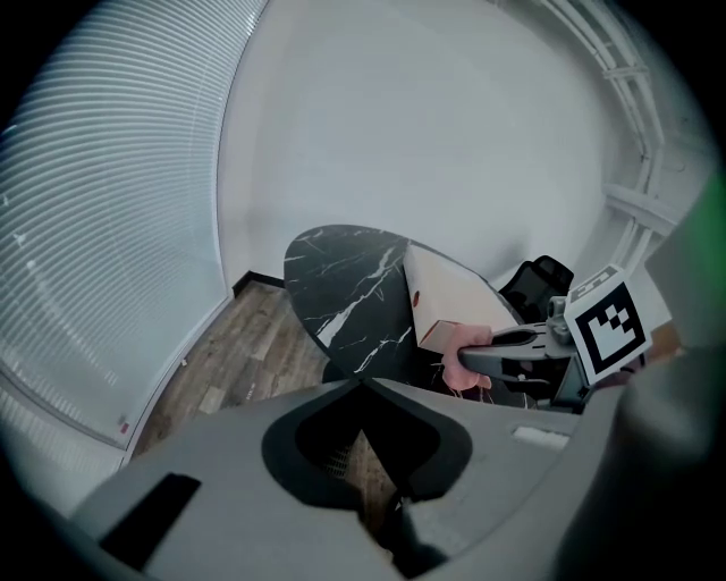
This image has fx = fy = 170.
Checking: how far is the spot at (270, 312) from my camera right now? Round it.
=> 1.11 meters.
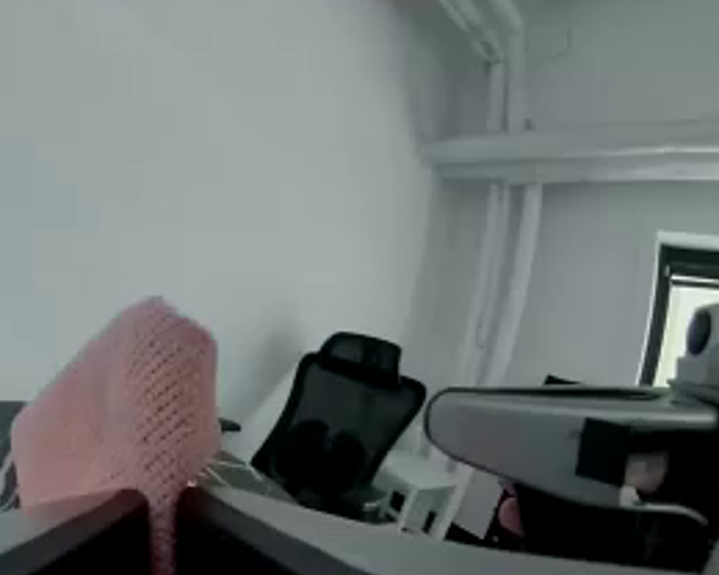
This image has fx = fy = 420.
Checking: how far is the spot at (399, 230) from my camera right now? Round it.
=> 2.32 meters.
